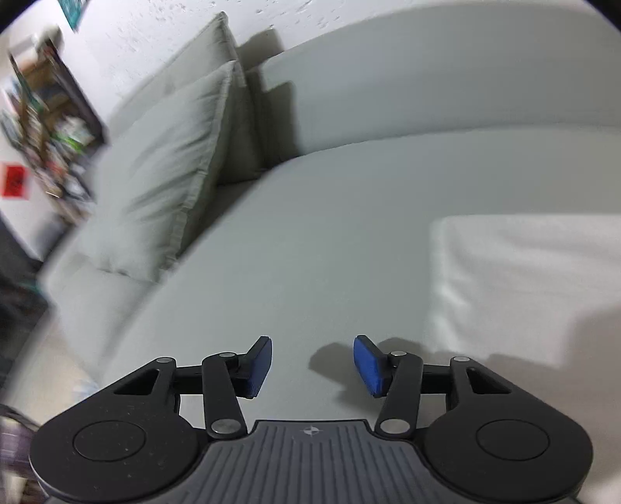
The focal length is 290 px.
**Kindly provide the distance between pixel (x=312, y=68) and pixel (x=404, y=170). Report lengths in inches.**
~14.3 in

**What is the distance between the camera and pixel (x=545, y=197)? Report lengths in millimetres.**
~185 mm

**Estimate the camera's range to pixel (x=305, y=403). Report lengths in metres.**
~0.152 m

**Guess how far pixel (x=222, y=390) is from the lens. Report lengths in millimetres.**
~78 mm

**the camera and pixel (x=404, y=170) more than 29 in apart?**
No

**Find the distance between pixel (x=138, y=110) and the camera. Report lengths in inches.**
~27.0 in

